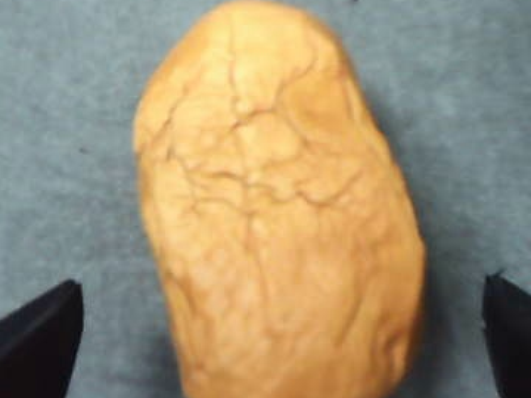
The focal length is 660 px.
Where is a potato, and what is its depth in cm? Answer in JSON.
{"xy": [276, 208], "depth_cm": 11.5}
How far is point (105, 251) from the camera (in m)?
0.16
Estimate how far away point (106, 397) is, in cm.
14.5
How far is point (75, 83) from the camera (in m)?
0.17
